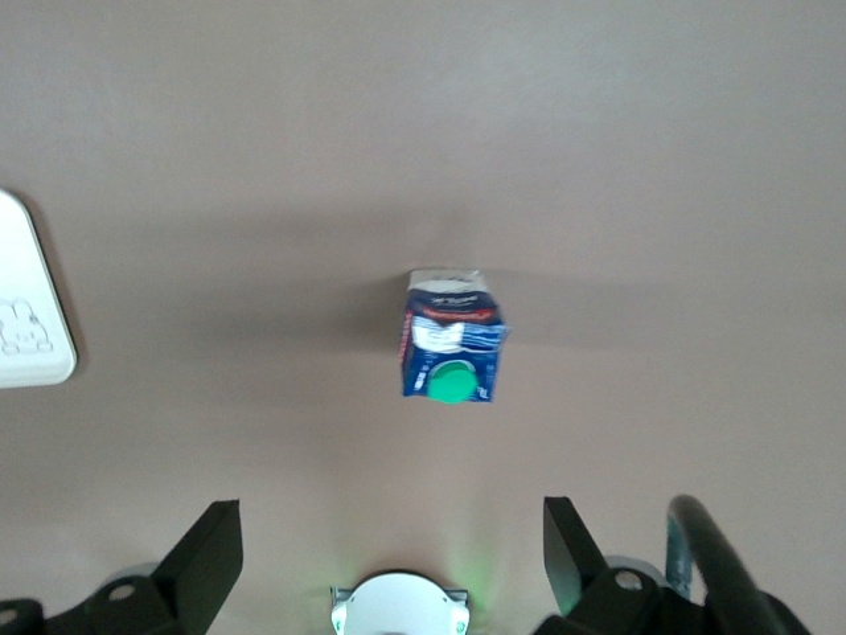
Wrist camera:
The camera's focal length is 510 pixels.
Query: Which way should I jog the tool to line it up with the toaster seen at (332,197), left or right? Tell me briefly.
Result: The camera can't see the toaster from here.
